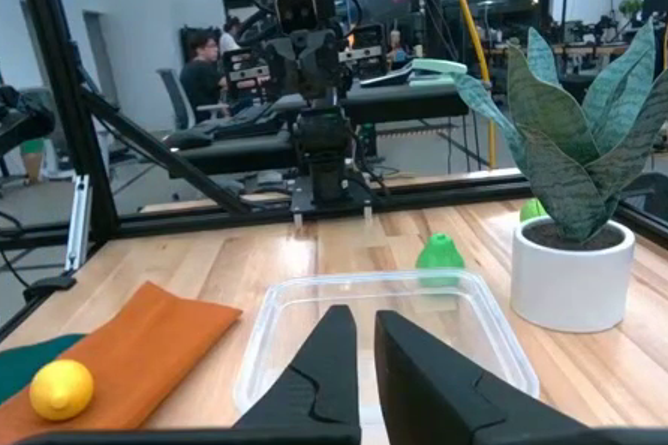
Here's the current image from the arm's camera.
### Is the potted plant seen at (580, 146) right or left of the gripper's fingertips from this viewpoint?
Right.

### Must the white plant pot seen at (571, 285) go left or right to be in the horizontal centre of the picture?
Left.

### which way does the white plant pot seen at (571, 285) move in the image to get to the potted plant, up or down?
Up.

